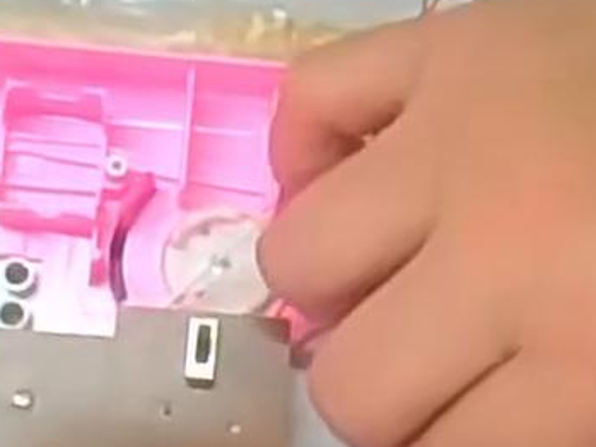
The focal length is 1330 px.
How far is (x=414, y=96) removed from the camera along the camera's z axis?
0.777ft

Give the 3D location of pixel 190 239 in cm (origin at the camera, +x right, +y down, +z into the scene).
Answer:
(-2.3, 0.3, 27.7)

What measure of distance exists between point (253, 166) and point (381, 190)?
56 mm

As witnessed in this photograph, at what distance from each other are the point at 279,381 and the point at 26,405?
5.0cm

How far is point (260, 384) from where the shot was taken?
26.0 cm

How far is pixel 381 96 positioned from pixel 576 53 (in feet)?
0.11

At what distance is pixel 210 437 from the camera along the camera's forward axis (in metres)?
0.26

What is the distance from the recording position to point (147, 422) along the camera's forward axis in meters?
0.26

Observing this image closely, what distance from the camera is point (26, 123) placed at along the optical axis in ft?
0.91

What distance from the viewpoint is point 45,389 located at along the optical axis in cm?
25.5

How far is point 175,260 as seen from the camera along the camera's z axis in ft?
0.90

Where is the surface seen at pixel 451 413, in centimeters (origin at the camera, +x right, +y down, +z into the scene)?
(2.6, 3.3, 22.9)

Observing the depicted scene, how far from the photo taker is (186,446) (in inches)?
10.08

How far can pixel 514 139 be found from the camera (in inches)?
8.81

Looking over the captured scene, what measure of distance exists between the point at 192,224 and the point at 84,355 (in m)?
0.04

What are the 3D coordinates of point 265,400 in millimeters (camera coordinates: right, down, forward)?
(-6, 35, 260)
